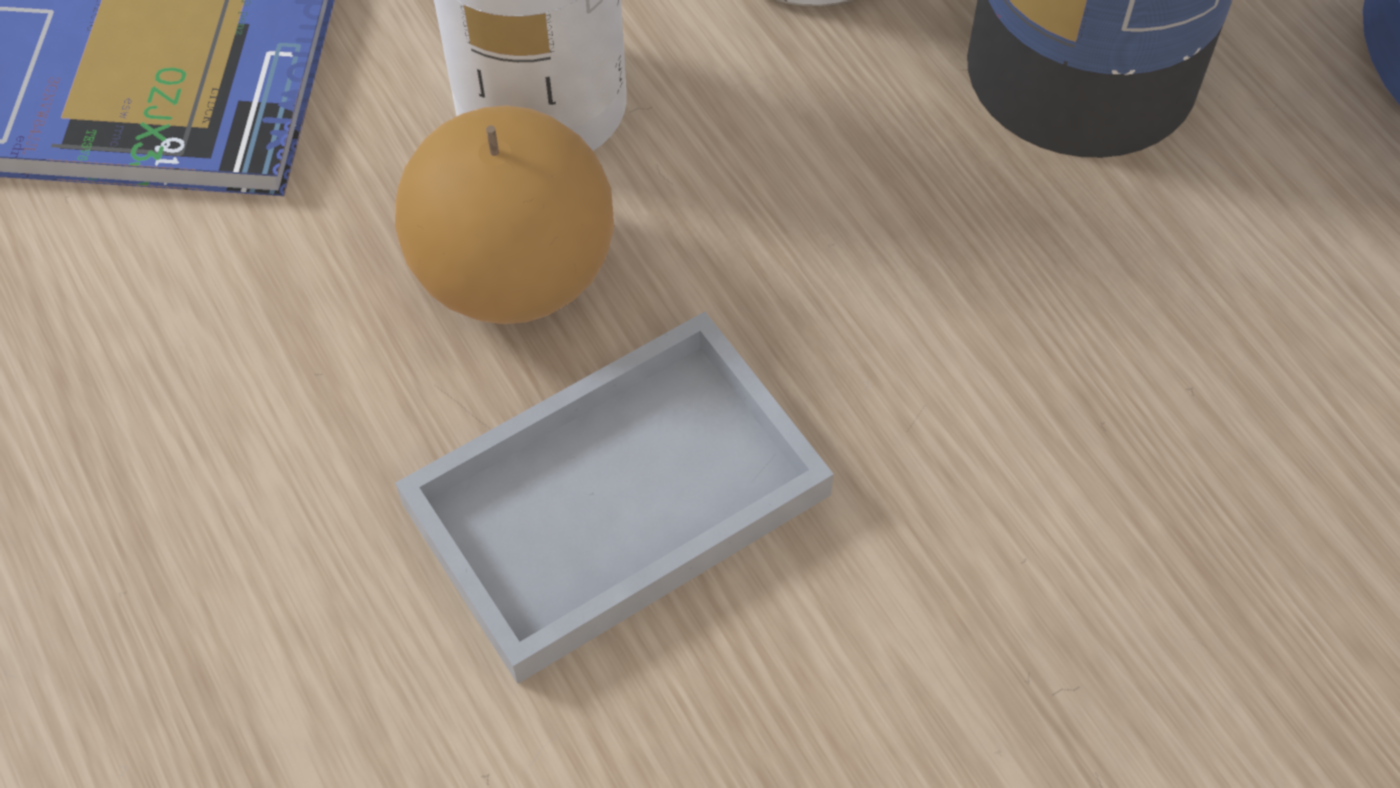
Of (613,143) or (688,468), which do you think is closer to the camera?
(688,468)

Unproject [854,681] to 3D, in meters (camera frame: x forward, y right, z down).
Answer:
(0.470, 0.041, 0.077)

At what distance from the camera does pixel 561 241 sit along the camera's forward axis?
48.8 centimetres

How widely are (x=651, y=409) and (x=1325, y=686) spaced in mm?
199

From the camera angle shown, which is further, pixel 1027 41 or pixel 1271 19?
pixel 1271 19

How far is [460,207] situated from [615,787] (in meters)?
0.162

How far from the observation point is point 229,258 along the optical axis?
541 mm

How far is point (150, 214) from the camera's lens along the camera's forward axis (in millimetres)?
549

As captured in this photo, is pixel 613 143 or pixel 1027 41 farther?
pixel 613 143

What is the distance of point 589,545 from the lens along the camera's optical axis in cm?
48.7

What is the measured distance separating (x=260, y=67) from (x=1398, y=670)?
0.385 metres

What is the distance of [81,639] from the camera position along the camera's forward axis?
0.477 m

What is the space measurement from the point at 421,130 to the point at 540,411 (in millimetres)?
121

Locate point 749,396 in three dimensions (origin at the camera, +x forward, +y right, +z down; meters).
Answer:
(0.502, 0.014, 0.001)

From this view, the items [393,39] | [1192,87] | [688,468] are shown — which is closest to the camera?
[688,468]

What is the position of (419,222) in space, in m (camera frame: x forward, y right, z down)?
(0.490, -0.078, -0.048)

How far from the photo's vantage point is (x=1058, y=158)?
55.9cm

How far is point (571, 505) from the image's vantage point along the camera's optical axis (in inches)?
19.42

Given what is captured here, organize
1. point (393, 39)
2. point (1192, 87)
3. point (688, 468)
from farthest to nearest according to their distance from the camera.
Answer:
point (393, 39) > point (1192, 87) > point (688, 468)

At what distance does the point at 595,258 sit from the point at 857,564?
0.374 feet

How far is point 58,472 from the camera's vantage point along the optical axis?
50.3 centimetres

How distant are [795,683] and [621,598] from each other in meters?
0.052

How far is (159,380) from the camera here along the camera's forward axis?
0.518m
